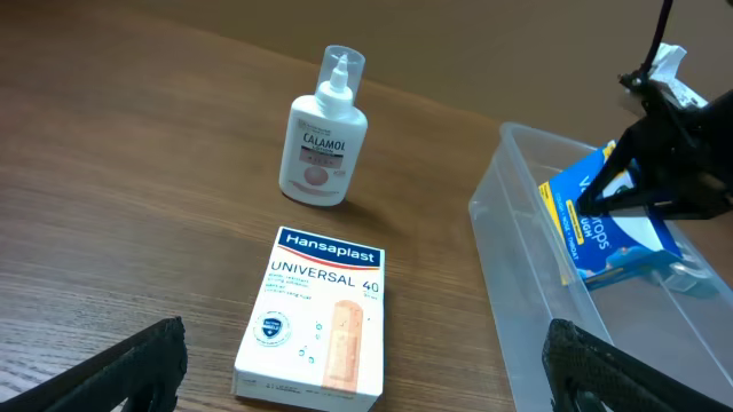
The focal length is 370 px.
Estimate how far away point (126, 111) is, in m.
0.374
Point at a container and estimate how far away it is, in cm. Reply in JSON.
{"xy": [660, 314], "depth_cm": 28.6}
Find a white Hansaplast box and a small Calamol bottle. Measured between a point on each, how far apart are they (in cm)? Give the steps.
White Hansaplast box: pixel (309, 364), depth: about 20.3 cm
Small Calamol bottle: pixel (326, 124), depth: about 28.7 cm
Offset across the image: about 15.0 cm
Depth offset = 28.7 - 20.3 = 8.4 cm
Distance = sqrt(offset across the image^2 + depth offset^2) = sqrt(15.0^2 + 8.4^2) = 17.2 cm
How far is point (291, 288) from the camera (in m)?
0.232
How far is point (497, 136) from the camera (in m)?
0.576
